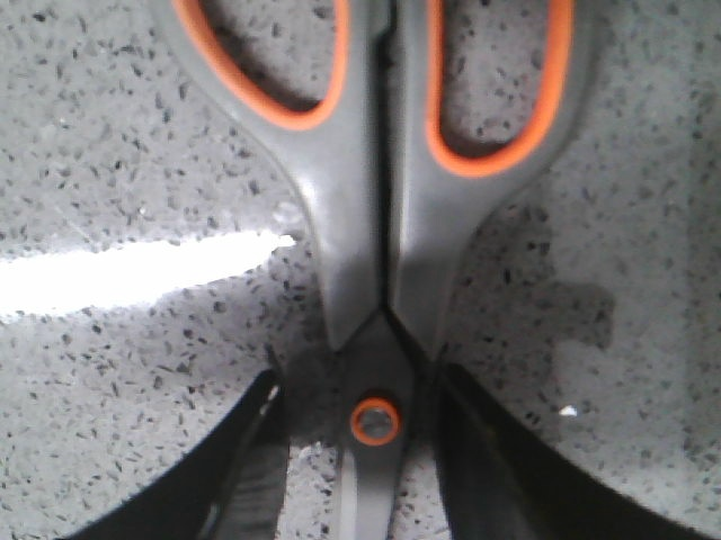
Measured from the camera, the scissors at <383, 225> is 11.0 cm away.
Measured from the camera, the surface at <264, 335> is 12.3 cm away.
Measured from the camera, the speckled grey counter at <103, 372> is 12.6 cm away.
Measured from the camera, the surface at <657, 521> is 6.5 cm away.
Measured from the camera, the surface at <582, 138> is 11.2 cm away.
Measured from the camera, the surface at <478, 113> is 10.9 cm away.
